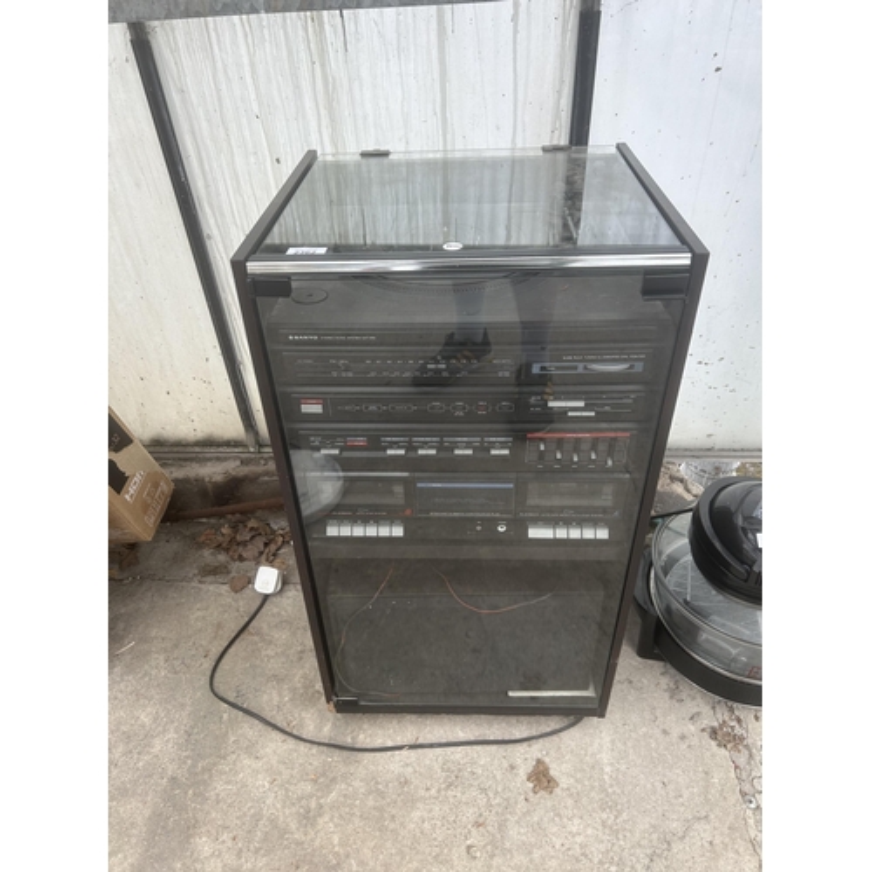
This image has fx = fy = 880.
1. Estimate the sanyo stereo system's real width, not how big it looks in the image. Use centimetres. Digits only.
46.5
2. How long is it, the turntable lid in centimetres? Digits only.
42.8
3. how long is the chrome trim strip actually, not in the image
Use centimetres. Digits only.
43.7
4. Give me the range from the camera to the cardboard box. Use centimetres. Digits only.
144.5
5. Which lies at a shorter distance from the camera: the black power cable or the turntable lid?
turntable lid
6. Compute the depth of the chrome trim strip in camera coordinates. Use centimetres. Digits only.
87.6
